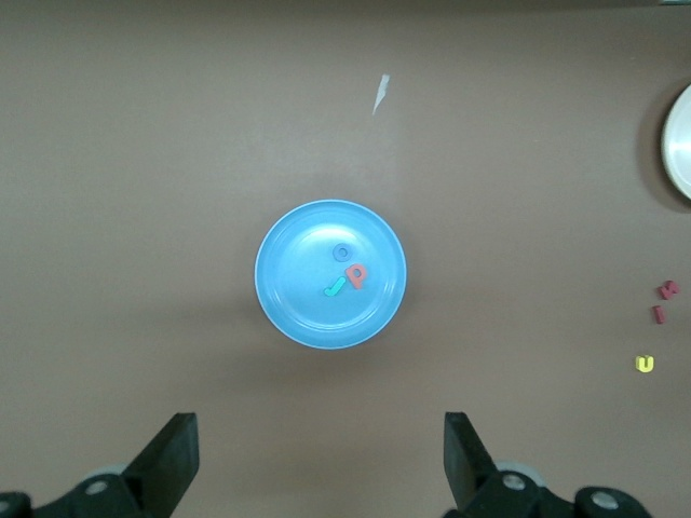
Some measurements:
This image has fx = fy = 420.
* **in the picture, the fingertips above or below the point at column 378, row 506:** above
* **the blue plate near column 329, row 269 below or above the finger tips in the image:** above
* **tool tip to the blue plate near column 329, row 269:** 40.2 cm
